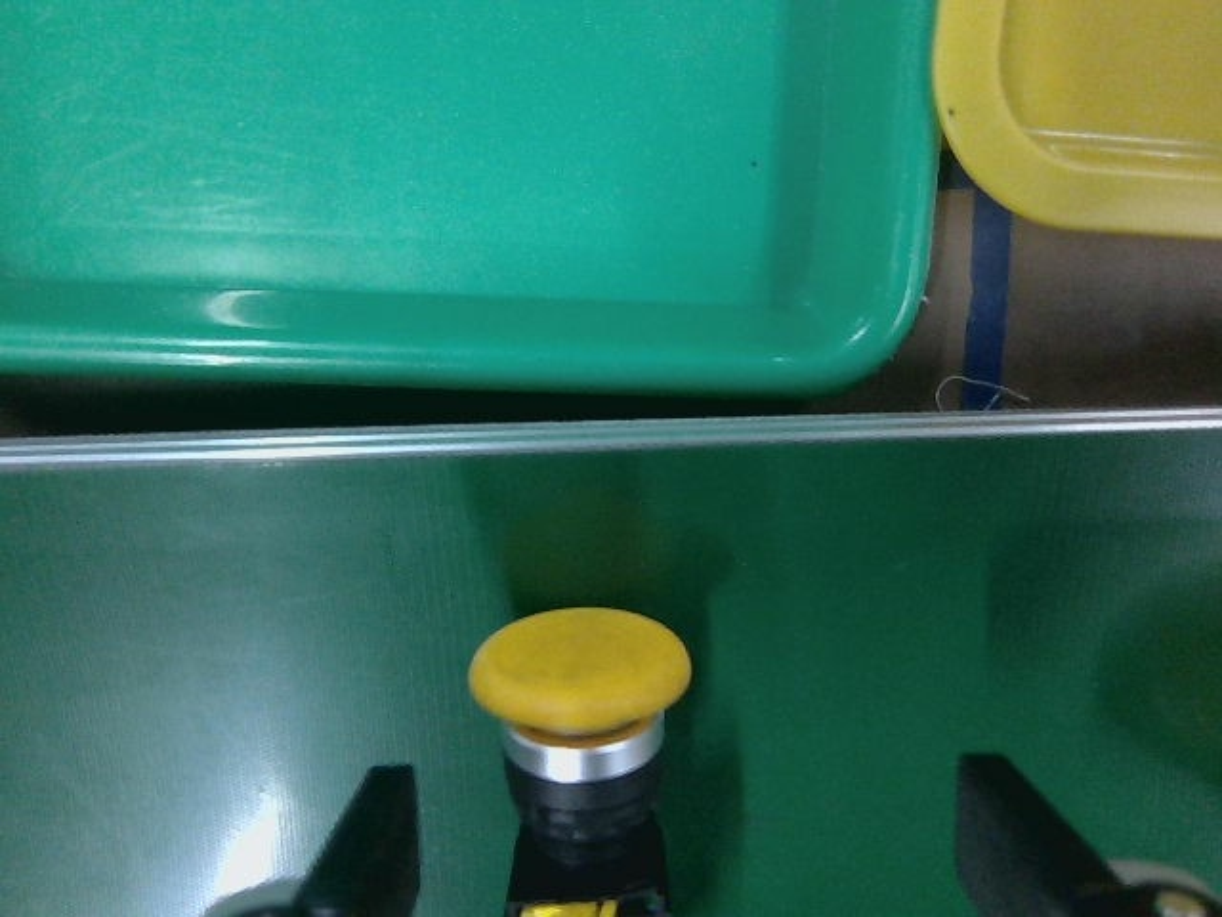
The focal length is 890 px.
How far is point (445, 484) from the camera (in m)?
0.164
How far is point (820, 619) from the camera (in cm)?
17.1
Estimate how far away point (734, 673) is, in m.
0.173
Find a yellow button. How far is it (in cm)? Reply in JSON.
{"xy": [569, 669], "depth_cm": 14.8}
